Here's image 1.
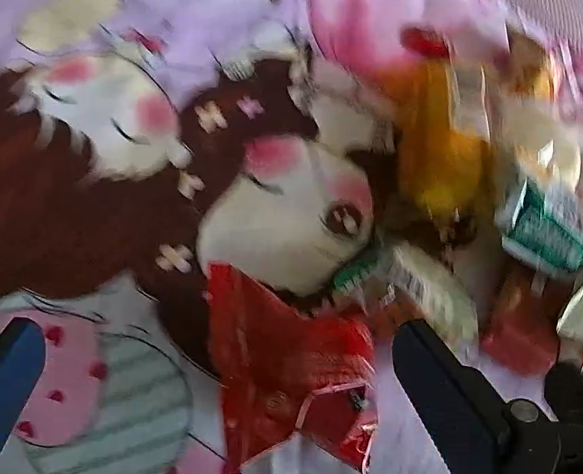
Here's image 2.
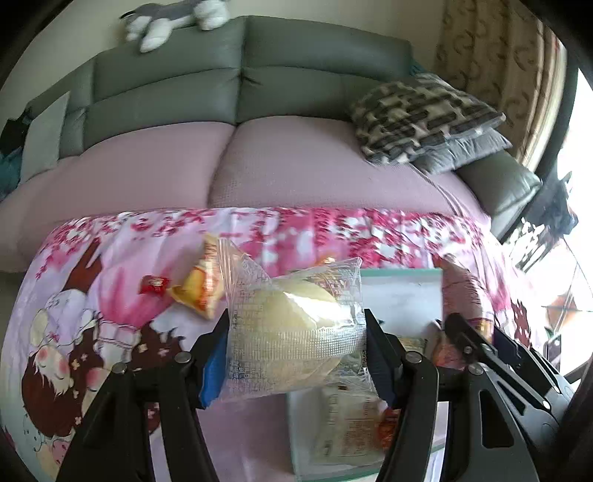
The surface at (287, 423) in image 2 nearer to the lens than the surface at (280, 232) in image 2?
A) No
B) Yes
B
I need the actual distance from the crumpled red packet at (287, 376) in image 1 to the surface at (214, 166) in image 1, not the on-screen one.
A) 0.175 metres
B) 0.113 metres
B
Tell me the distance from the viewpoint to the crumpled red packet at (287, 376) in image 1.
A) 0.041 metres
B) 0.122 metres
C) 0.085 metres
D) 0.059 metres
B
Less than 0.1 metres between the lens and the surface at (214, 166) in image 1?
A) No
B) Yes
A
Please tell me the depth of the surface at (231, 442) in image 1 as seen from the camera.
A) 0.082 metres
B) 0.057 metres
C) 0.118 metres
C
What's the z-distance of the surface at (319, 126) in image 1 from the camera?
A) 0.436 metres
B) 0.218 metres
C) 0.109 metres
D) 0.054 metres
B
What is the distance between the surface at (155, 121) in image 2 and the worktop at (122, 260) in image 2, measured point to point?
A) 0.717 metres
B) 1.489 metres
A
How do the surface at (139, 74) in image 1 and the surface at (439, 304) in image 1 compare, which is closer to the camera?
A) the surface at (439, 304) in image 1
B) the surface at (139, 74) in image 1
A
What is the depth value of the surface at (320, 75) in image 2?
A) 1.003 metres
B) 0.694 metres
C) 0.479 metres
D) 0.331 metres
B
